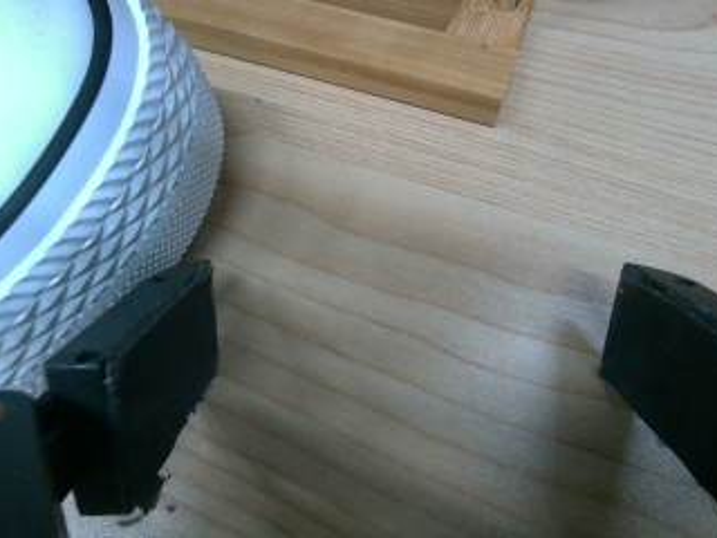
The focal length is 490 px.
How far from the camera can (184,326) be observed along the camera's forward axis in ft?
0.252

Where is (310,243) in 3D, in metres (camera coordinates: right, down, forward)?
(-0.011, -0.006, 0.115)

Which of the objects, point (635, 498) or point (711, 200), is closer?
point (635, 498)

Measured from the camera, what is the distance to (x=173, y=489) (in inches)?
3.58

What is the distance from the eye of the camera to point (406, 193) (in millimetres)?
122

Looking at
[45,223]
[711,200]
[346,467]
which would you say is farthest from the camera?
[711,200]

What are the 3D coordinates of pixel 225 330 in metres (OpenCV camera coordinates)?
(-0.029, 0.013, 0.105)

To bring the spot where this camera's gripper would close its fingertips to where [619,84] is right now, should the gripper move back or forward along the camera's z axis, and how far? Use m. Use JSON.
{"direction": "forward", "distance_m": 0.026}

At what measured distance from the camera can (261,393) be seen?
99mm

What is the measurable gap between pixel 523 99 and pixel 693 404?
95mm

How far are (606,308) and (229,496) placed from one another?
87mm

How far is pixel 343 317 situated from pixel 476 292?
3.0 centimetres

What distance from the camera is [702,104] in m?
0.134

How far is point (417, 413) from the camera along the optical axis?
0.097m

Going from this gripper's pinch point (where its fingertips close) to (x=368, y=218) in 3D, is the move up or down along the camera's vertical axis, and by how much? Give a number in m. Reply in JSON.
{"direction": "up", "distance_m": 0.019}

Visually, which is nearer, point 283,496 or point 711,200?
point 283,496

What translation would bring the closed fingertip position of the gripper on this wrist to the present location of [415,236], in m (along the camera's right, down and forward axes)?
(0.004, -0.014, 0.004)

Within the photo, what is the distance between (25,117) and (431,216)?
0.082 metres

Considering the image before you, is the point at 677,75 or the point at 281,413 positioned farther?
the point at 677,75

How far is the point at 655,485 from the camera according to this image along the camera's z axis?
9.1cm

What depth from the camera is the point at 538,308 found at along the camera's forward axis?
0.107 metres

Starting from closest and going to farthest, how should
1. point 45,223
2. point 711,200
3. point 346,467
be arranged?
point 45,223
point 346,467
point 711,200

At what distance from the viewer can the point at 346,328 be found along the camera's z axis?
0.346ft

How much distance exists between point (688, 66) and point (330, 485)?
15.2 centimetres

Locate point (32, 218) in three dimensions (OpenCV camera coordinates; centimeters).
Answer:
(-4.8, -0.7, 7.2)

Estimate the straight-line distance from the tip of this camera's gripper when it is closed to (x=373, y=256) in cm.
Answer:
1.1
